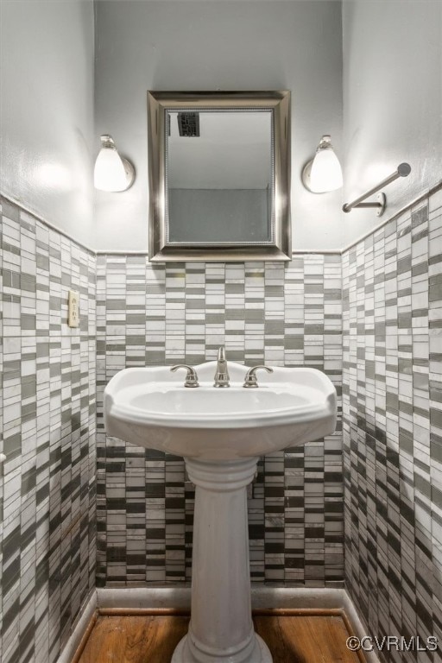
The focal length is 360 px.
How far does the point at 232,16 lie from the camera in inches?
49.4

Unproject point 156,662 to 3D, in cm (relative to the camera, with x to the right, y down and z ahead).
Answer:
(-19, 95, 104)

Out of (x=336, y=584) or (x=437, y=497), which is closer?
(x=437, y=497)

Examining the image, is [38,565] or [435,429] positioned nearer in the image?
[435,429]

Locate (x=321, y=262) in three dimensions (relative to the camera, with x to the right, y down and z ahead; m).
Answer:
(0.35, -0.24, 1.26)

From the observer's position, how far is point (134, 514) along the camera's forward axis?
125 centimetres

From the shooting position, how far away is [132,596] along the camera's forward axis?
124 centimetres

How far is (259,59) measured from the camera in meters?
1.26

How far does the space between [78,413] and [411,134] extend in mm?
1168

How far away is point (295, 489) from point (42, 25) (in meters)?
1.54

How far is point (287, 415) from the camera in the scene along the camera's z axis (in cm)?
73

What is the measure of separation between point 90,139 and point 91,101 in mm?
133

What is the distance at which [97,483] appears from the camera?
1.26m

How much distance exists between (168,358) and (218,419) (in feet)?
1.90

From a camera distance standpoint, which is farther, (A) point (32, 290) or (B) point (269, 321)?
(B) point (269, 321)

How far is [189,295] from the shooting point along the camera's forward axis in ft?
4.12

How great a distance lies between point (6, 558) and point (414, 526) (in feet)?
2.86

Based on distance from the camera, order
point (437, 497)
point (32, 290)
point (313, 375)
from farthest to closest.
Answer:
point (313, 375) > point (32, 290) > point (437, 497)

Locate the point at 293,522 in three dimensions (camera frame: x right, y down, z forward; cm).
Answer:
(25, 66, 125)

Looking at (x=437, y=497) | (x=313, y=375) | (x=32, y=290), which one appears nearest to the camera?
(x=437, y=497)

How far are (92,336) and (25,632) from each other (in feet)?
2.58

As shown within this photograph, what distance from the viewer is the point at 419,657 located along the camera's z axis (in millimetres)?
770

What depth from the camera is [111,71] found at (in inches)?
49.7
